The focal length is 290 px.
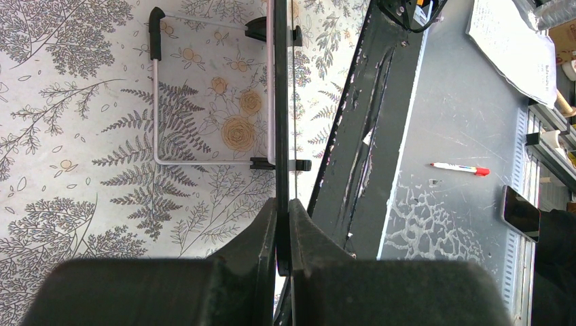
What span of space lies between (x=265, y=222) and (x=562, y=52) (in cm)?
112.5

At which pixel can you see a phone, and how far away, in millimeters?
(522, 212), 596 millimeters

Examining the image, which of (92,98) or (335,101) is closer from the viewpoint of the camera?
(92,98)

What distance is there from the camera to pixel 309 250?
0.081 meters

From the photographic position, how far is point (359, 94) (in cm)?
42.4

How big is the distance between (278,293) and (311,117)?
215 millimetres

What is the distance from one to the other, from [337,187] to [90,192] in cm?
27.1

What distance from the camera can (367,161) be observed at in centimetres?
41.4

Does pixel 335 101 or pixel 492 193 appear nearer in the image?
pixel 335 101

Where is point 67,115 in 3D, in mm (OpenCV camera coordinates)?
(-191, -43, 249)

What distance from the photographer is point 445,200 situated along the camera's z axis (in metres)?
0.491

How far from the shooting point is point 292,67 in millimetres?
372

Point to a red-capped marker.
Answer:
(460, 168)

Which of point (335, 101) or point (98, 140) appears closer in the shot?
point (98, 140)

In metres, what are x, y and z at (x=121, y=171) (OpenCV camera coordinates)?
(-0.153, 0.006, 0.264)

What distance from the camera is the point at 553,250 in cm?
61.8

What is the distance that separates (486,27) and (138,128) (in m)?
0.717

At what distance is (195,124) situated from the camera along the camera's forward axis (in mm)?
302

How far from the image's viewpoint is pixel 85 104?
0.257m
